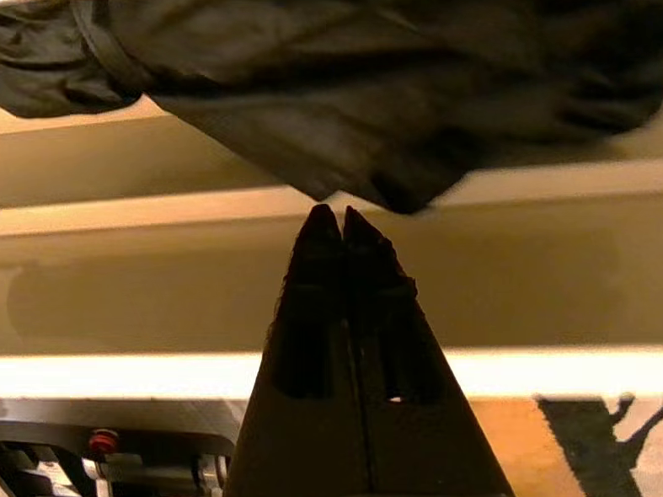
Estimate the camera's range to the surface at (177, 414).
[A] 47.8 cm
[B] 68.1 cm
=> [A]
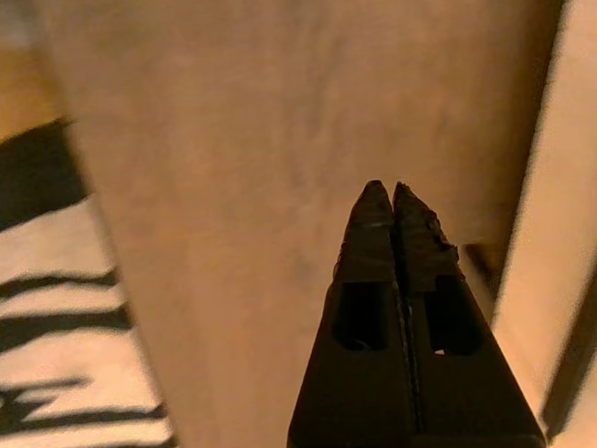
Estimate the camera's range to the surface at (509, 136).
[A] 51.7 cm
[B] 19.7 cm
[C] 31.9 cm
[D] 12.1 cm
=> [A]
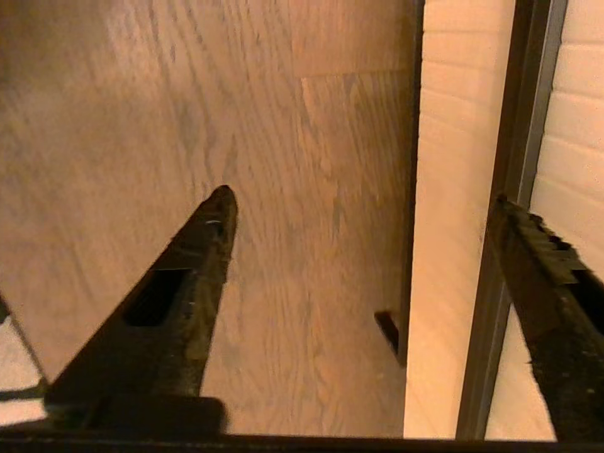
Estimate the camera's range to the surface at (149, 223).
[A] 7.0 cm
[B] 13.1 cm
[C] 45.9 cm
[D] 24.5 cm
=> [C]
